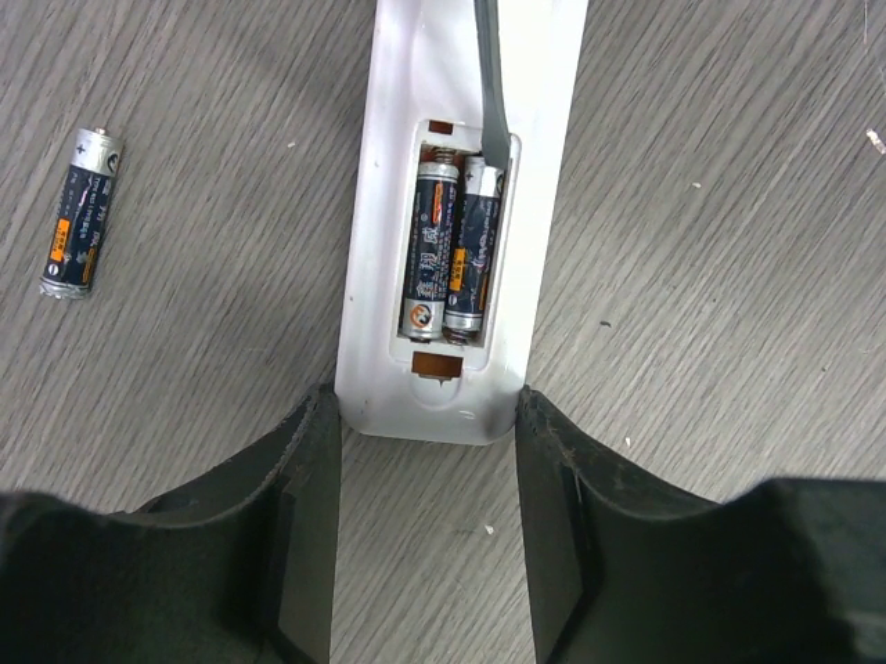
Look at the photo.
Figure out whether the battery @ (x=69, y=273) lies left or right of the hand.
left
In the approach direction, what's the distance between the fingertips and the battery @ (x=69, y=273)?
approximately 16 millimeters
